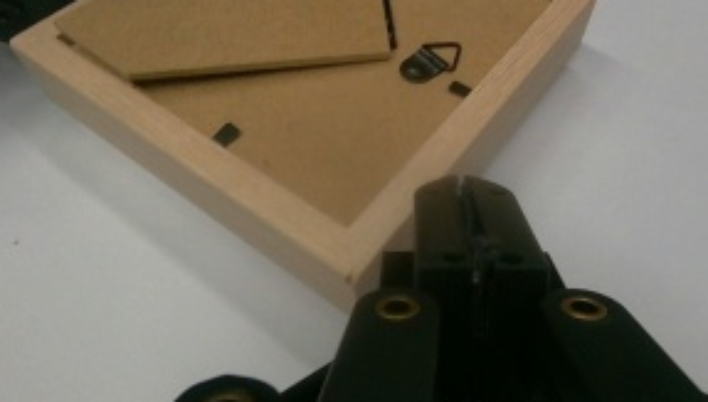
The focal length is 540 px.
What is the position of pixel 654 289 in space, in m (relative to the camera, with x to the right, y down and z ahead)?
(0.078, 0.023, 0.131)

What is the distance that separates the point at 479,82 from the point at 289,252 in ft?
0.208

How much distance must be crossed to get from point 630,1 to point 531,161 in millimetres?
93

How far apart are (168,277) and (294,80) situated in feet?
0.197

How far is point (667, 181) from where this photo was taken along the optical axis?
0.149 m

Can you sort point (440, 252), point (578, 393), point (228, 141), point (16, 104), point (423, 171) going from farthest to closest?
point (16, 104) → point (228, 141) → point (423, 171) → point (440, 252) → point (578, 393)

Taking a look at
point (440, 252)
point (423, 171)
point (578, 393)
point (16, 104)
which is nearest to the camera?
point (578, 393)

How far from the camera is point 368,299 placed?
0.073 meters

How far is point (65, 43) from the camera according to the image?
0.493ft

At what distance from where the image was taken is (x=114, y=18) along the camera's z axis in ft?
0.486

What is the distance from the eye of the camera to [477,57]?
144 mm

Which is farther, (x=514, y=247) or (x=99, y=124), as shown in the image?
(x=99, y=124)

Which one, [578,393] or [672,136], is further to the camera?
[672,136]

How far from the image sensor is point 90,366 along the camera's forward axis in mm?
131

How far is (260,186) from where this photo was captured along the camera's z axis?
12.3 cm

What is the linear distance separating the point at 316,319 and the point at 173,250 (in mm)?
44

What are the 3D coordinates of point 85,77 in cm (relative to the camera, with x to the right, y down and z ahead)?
(-6.8, -3.1, 14.2)

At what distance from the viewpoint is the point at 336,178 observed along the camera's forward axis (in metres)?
0.111

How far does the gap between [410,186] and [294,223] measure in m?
0.027

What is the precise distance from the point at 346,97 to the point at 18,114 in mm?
113

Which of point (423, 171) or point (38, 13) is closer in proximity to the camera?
point (423, 171)

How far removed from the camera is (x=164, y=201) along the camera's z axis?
0.156 m

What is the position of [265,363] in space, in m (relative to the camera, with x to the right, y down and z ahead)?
(-0.020, 0.038, 0.128)
